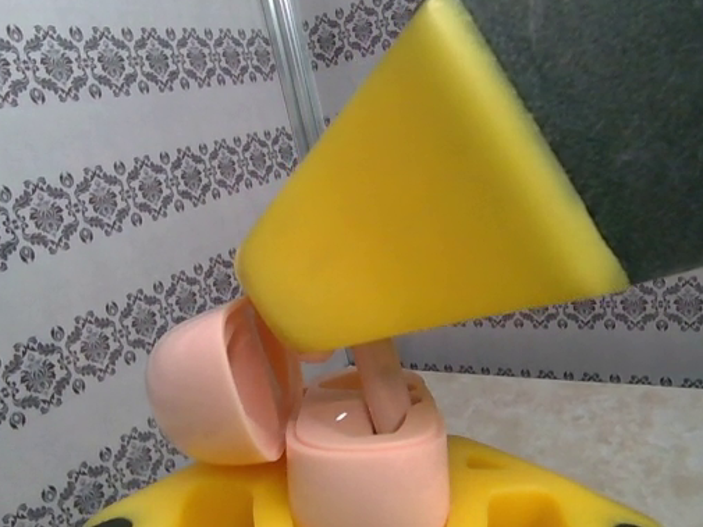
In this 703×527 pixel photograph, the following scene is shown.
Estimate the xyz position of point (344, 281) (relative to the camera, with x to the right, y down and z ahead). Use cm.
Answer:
(-0.1, 0.2, 6.1)

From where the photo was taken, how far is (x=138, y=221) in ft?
1.948

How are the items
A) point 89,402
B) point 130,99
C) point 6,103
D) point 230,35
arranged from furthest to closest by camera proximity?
1. point 230,35
2. point 130,99
3. point 89,402
4. point 6,103

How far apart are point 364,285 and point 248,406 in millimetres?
23

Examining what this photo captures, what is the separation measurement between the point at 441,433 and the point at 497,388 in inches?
26.01

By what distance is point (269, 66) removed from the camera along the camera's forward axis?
774 mm

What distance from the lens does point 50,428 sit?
19.92 inches

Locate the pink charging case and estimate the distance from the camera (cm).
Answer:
(364, 484), 6.0 cm

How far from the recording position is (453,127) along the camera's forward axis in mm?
52

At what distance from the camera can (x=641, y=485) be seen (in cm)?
47.5

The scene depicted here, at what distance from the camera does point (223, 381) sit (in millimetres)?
67

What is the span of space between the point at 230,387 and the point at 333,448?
0.015 m

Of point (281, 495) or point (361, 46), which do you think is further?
point (361, 46)

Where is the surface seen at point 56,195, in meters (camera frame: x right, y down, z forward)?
(-0.279, -0.064, 0.523)

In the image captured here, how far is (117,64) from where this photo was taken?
58.2cm

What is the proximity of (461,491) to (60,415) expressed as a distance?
1.774 ft

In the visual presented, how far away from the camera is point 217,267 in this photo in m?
0.682

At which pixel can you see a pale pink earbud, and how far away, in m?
(380,398), 0.069 m

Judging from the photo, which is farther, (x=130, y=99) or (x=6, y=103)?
(x=130, y=99)
